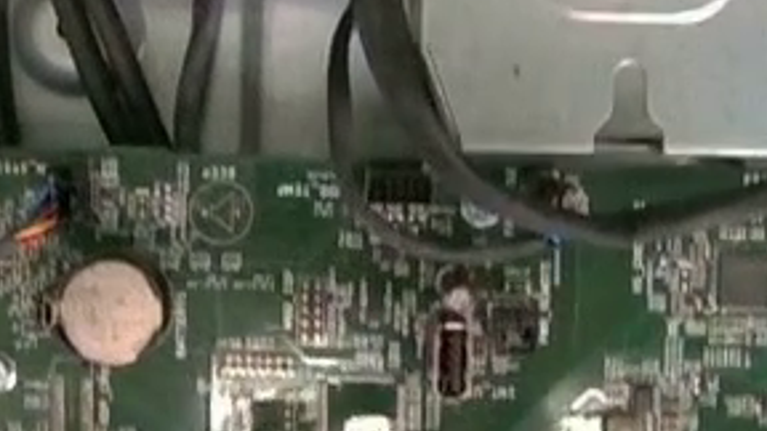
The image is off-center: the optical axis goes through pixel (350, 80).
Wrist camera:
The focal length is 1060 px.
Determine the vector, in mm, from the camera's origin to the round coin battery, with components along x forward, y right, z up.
201, -46, -43

